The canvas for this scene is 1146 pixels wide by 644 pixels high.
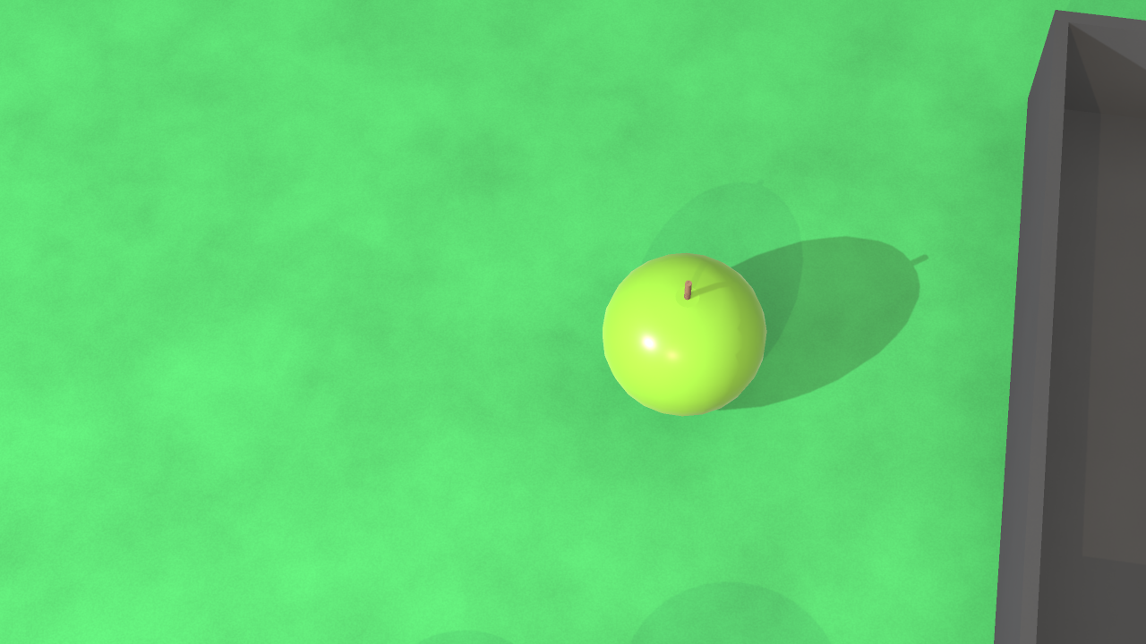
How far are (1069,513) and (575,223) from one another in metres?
0.228

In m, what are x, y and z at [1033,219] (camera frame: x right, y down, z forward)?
(0.179, -0.040, 0.840)

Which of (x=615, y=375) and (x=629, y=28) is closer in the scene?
(x=615, y=375)

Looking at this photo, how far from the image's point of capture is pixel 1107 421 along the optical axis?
0.834m

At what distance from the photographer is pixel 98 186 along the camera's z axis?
2.928ft

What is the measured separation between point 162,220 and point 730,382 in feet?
0.814

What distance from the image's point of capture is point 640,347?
0.799 meters

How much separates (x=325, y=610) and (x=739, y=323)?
0.186m

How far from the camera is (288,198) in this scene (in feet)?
2.917

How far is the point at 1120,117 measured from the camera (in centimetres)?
90.3

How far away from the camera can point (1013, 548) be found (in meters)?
0.776

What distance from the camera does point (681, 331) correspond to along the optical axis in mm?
795

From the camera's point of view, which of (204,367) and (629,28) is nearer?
(204,367)

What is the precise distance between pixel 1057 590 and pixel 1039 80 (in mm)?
213

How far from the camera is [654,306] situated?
0.799 m

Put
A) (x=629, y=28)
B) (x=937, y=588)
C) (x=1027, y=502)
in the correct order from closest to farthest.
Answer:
(x=1027, y=502) → (x=937, y=588) → (x=629, y=28)

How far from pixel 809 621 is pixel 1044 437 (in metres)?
0.110

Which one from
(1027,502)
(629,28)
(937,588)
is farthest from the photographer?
(629,28)

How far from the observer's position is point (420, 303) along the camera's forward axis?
0.865 metres

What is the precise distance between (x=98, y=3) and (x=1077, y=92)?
419 mm

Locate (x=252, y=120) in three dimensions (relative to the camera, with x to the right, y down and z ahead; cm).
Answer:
(-13.4, -8.5, 90.8)

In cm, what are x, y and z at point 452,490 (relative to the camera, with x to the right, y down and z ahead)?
(-4.6, 6.4, 82.5)

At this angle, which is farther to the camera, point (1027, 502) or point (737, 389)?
point (737, 389)
